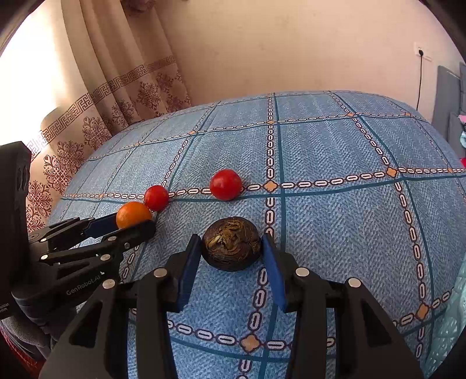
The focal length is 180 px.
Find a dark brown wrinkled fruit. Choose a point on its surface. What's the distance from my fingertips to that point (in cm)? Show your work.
Where the fingertips would meet: pixel (233, 241), depth ≈ 12.9 cm
Dark brown wrinkled fruit: pixel (231, 248), depth ≈ 10.6 cm
Forward = object depth - fingertip depth = 10.6 - 12.9 = -2.3 cm
Right of the fingertips ≈ -0.1 cm
Down from the fingertips ≈ -0.2 cm
Total distance = √(forward² + right² + down²) = √((-2.3)² + (-0.1)² + (-0.2)²) = 2.3 cm
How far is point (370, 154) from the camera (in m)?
0.147
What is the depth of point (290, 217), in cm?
13.6
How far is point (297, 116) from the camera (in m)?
0.242
